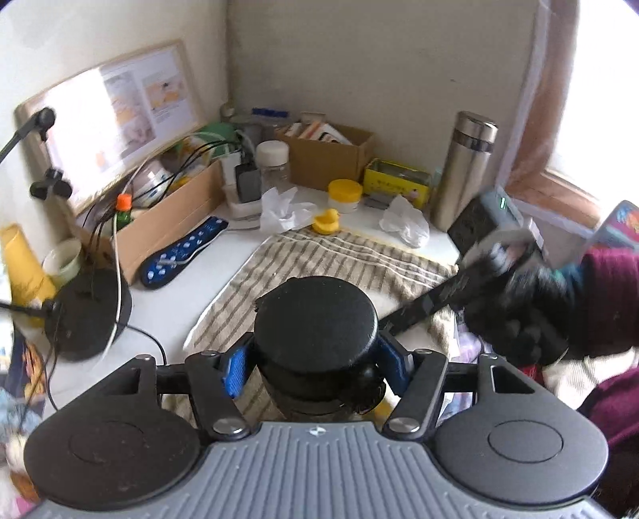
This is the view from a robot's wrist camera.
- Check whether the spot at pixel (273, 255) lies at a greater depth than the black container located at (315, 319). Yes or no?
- yes
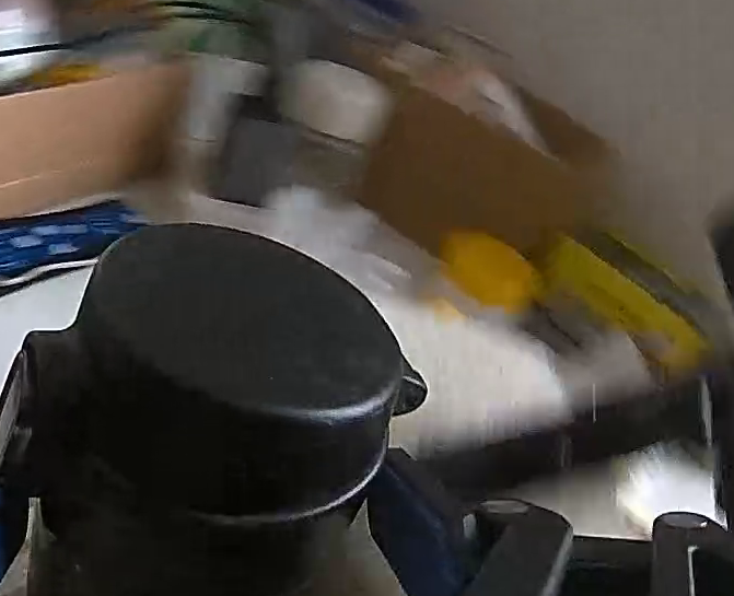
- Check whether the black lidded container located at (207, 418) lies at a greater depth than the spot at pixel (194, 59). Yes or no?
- no
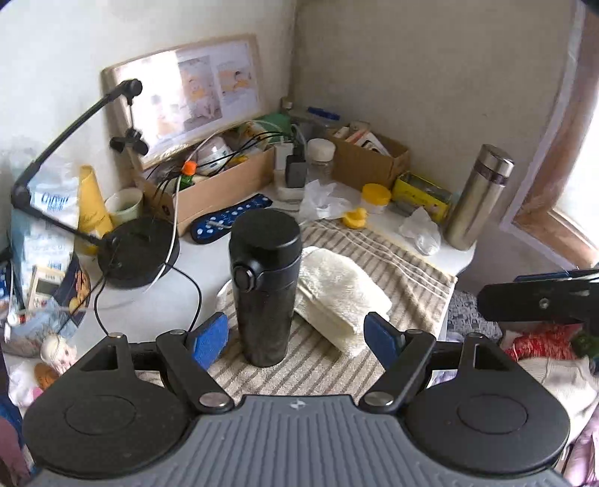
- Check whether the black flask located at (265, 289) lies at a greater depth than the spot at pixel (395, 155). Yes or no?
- no
